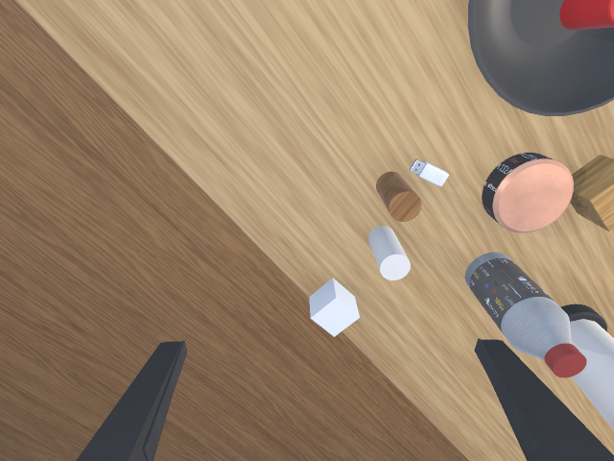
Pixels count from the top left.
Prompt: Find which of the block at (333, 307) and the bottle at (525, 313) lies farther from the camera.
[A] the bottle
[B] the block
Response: B

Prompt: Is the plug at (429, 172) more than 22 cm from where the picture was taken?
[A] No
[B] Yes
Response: B

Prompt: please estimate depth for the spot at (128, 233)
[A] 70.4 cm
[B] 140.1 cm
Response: B

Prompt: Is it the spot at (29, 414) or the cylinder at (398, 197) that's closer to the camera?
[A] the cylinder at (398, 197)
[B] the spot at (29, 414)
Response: A

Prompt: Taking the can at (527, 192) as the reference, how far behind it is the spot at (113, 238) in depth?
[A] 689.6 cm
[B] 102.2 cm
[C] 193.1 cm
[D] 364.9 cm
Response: B

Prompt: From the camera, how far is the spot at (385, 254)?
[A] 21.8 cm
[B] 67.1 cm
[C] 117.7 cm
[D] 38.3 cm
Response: D

